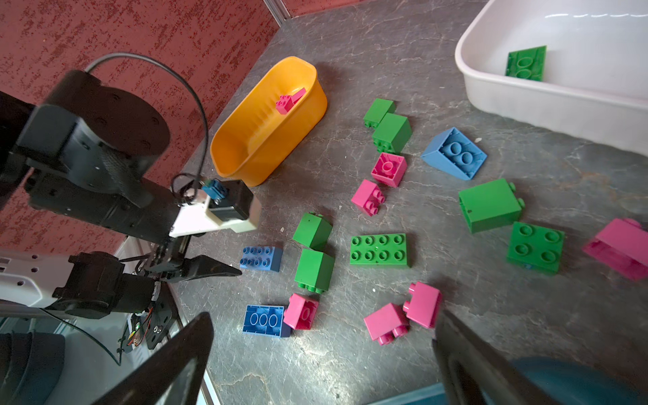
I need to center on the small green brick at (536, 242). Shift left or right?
right
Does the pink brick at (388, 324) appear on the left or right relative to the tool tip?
right
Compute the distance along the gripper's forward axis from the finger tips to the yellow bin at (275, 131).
319 mm
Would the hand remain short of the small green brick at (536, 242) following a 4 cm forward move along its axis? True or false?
true
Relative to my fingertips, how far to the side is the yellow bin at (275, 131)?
left: 69 mm
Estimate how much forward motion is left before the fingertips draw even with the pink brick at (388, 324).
74 mm
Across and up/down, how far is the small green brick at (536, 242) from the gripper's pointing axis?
right: 180 mm / down: 28 mm
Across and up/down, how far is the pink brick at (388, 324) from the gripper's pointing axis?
right: 64 mm / down: 103 mm
